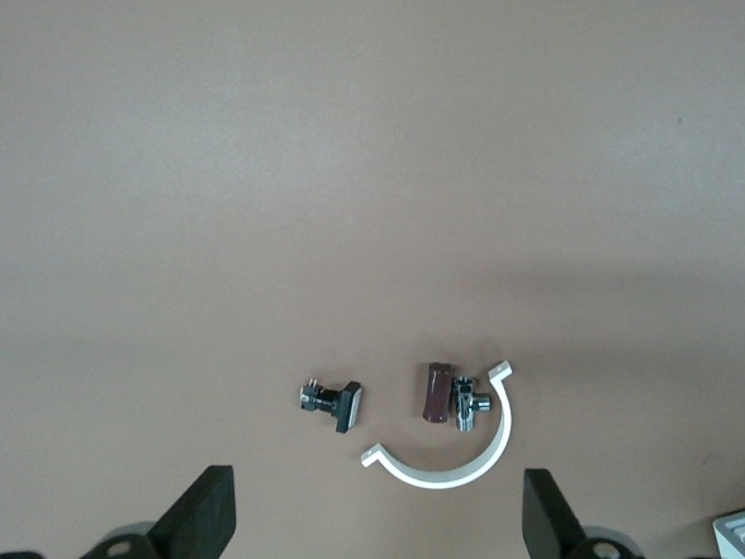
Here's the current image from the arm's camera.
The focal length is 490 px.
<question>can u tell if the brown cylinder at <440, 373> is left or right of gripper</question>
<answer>Right</answer>
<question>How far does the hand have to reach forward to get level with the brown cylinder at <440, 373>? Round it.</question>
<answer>0.36 meters</answer>
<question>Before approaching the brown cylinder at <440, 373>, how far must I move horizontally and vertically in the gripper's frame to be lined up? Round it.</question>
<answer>Right: 0.04 meters, down: 0.04 meters</answer>
